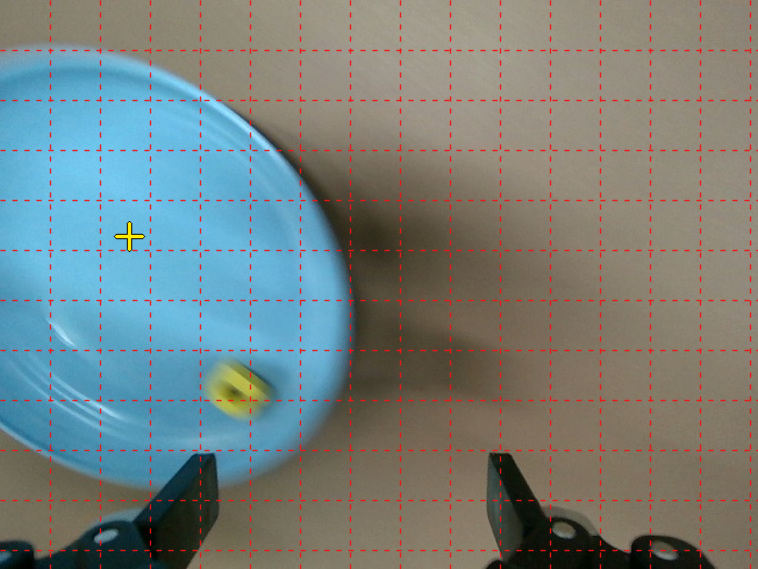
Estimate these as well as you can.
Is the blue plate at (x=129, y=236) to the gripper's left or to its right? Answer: left
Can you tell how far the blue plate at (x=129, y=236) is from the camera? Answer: 205 mm
